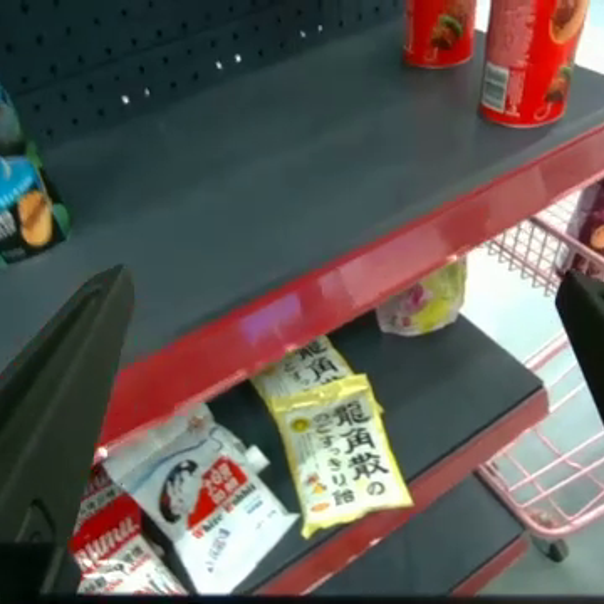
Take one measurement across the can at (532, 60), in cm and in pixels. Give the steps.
Physical size ≈ 6.2 cm
Edges: (485, 53), (573, 67)
Size in the image = sqrt((573 - 485)^2 + (67 - 53)^2) = 89 px
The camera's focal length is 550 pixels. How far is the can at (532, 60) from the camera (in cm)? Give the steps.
Depth = focal length * physical size / size in the image = 550 * 6.2 / 89 = 38.3 cm
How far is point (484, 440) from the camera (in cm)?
70.2
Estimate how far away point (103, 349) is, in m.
0.109
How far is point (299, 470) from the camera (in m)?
0.661
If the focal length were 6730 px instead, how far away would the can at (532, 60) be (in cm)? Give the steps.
Depth = focal length * physical size / size in the image = 6730 * 6.2 / 89 = 468.8 cm
